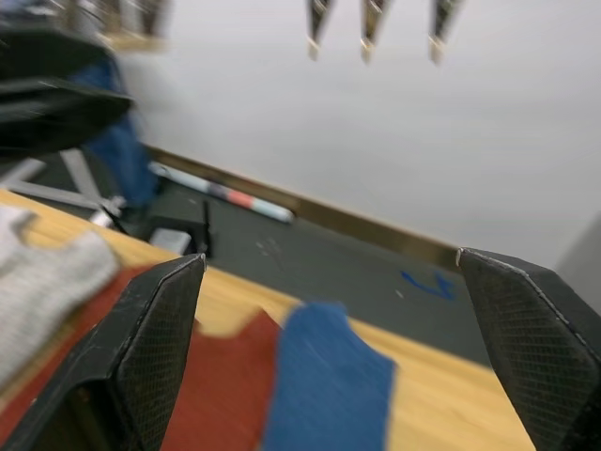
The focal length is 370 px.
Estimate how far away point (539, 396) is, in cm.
6.9
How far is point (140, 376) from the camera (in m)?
0.06
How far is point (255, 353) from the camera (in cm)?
28.8
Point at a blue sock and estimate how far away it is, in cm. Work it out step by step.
Pixel: (323, 376)
Endpoints: (276, 374), (391, 389)
Size in the image = √((391 − 276)² + (389 − 374)²) = 116 px
Physical size ≈ 8.6 cm
Depth = focal length × physical size / size in the image = 370 × 8.6 / 116 = 27.4 cm
